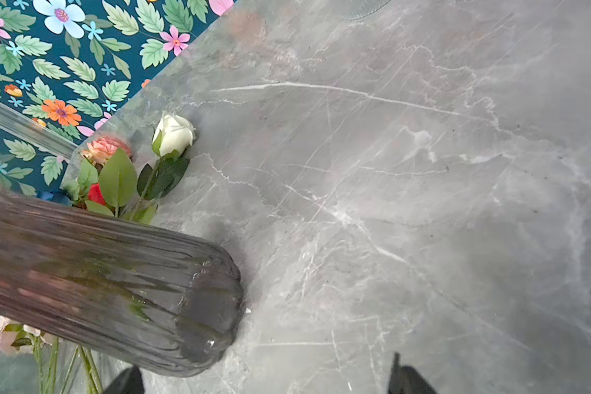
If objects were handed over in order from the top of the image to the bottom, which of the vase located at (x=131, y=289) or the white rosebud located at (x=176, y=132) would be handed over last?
the vase
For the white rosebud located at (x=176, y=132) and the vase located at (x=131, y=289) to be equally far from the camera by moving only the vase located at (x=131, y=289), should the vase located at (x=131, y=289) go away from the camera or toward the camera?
away from the camera
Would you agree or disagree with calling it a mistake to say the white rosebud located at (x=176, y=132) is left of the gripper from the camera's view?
disagree
